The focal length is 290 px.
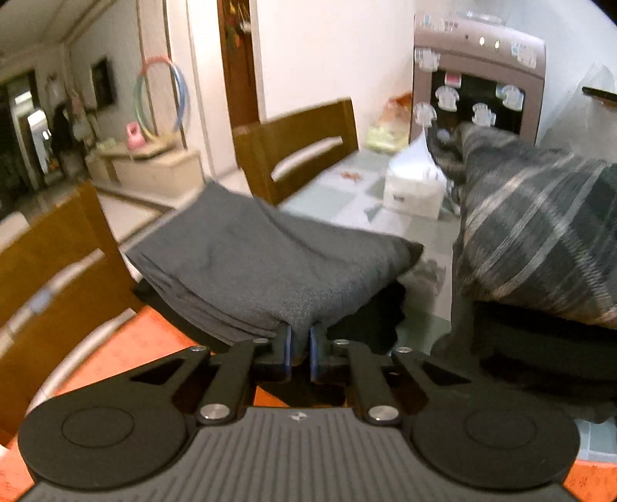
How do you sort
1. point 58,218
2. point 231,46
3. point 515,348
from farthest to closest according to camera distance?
point 231,46 > point 58,218 > point 515,348

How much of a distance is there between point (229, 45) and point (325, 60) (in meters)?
2.18

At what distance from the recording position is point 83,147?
9.717ft

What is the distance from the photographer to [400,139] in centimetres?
60.0

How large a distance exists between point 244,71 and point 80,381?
314.5 centimetres

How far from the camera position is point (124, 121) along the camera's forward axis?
2535mm

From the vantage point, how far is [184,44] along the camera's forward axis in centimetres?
170.8

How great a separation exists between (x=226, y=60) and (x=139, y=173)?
136.2cm

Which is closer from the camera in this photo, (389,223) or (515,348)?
(515,348)

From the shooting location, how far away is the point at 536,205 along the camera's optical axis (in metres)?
0.11

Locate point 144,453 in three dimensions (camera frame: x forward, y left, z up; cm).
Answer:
(3.8, 2.9, -3.6)

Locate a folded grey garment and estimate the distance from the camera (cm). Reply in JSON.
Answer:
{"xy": [262, 263], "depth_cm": 25.4}

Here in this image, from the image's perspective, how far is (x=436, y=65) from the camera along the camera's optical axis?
404 millimetres

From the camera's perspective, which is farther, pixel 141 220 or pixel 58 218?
pixel 141 220

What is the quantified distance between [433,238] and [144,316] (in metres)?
0.38

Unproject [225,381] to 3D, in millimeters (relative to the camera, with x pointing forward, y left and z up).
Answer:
(68, 20, -32)

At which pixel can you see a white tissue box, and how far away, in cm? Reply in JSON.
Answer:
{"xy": [412, 189], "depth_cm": 39.6}

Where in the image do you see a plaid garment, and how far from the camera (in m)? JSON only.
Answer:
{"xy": [540, 239], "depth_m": 0.101}

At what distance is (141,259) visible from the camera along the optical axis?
11.17 inches

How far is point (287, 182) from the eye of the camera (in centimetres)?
52.8
